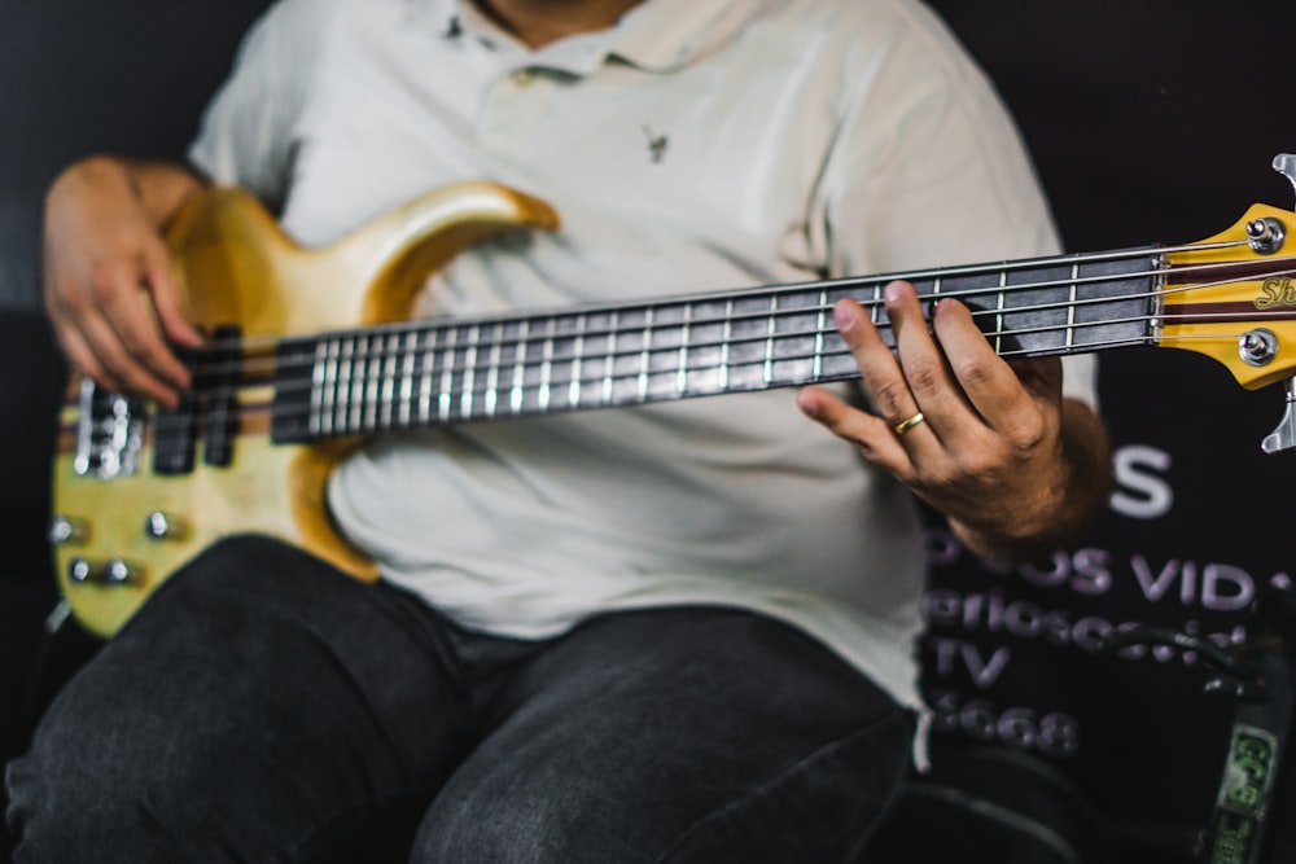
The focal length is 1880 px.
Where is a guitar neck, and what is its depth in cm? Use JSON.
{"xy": [681, 346], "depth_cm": 135.6}
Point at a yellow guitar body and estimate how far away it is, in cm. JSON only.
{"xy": [263, 307], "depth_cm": 164.5}
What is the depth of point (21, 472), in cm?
197.6
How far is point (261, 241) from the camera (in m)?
1.655
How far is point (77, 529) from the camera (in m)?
1.701
